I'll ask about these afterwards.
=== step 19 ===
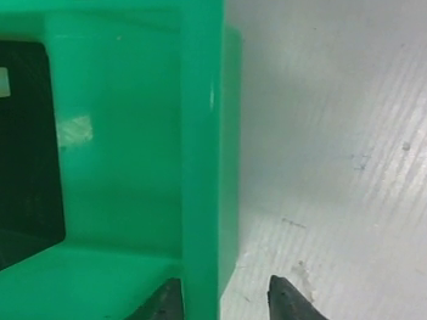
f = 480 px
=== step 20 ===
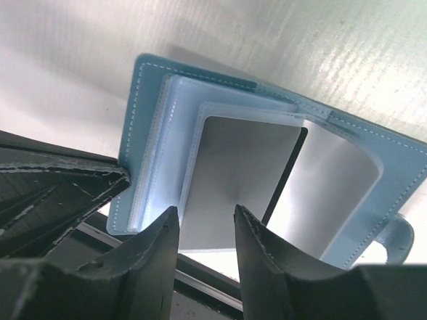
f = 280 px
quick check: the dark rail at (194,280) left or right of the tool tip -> left
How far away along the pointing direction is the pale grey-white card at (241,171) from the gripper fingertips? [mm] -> 21
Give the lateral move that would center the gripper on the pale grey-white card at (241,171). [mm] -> right by 19
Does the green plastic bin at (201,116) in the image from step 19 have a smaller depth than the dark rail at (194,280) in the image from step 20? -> yes
